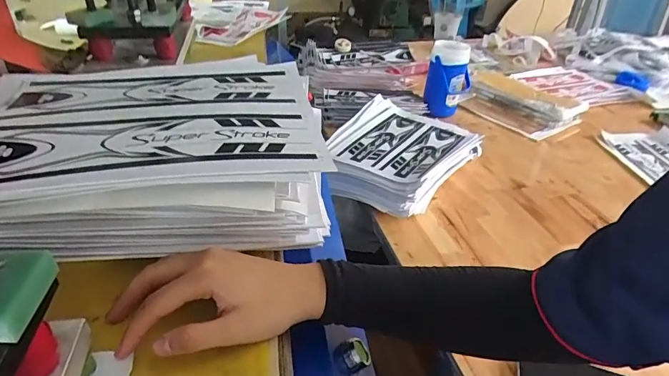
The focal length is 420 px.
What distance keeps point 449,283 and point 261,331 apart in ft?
0.560

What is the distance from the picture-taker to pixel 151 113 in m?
0.396

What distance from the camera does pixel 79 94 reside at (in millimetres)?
426

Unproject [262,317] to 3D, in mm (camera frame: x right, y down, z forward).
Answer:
(-51, 92, 299)

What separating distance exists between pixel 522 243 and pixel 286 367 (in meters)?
0.677

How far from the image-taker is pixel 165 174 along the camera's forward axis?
311 mm

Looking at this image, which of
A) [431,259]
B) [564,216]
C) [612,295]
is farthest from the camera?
[564,216]

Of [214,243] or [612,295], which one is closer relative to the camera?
[612,295]

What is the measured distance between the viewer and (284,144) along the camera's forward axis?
1.203 ft

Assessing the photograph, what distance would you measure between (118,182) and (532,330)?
354 mm

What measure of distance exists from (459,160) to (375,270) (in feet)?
2.317

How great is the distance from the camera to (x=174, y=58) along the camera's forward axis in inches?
24.69

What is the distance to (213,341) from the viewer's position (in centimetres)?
28.8

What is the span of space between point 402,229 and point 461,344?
1.524ft

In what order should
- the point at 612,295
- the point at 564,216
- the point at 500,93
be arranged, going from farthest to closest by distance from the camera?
the point at 500,93 → the point at 564,216 → the point at 612,295

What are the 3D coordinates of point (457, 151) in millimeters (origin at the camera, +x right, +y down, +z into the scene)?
(289, -85, 987)

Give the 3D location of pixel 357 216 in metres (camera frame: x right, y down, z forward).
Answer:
(0.070, 0.084, 1.260)

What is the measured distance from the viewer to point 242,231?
1.193 feet

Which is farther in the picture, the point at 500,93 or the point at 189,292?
the point at 500,93

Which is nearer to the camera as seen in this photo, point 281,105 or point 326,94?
point 281,105

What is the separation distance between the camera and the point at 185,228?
13.96 inches

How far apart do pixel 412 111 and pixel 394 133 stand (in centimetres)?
16.4

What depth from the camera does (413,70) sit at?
5.002 feet
